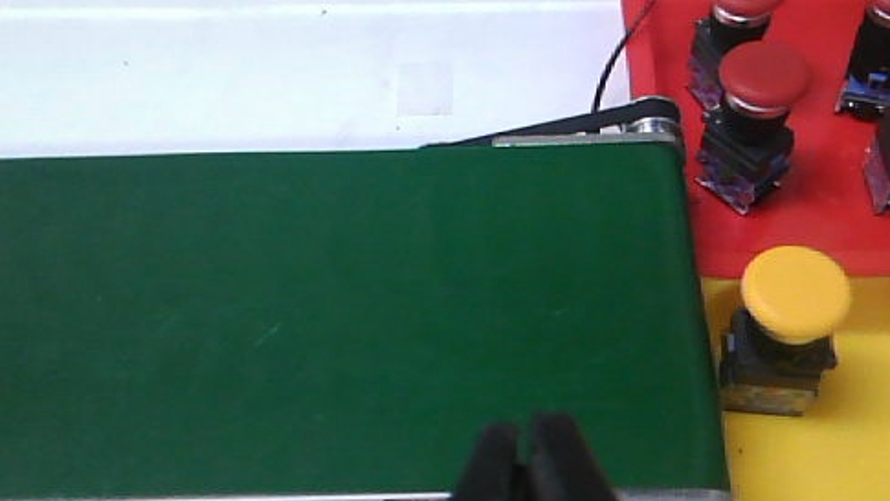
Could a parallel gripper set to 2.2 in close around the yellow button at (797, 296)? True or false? True.
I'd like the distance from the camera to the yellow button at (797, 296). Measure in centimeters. 31.3
